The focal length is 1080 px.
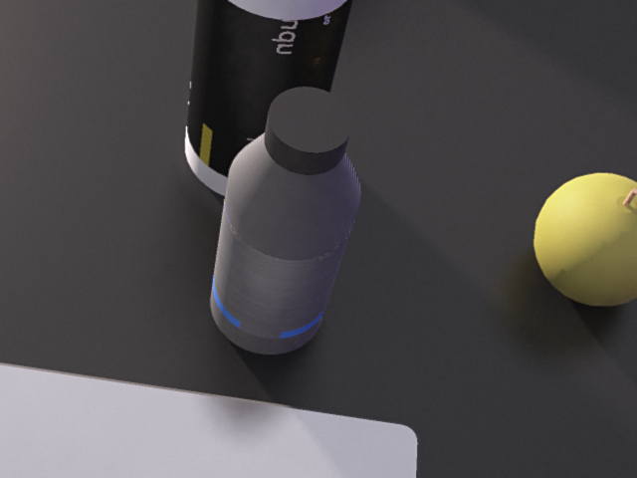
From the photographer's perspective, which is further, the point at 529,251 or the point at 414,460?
the point at 529,251

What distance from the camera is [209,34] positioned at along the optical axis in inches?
17.45

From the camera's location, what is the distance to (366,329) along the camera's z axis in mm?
489

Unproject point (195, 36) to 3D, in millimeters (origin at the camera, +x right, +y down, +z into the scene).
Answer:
(-53, -87, 462)

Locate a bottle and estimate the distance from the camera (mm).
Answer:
(286, 224), 396 mm

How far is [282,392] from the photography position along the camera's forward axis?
0.465m

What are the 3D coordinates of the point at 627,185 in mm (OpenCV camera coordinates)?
(139, -24, 487)

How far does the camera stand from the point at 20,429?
0.425 meters

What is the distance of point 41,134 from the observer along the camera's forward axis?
0.521 meters

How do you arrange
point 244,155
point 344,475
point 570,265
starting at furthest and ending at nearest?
point 570,265 > point 344,475 > point 244,155

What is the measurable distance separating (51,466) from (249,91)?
17.1cm

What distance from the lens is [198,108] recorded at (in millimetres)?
485

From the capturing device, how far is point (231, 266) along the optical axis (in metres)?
0.433

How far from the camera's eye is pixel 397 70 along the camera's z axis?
1.907 feet

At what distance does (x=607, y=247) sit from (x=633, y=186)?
1.39 inches

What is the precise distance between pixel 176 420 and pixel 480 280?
164 millimetres

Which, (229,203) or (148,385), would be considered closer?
(229,203)

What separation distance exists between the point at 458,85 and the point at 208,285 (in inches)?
7.37
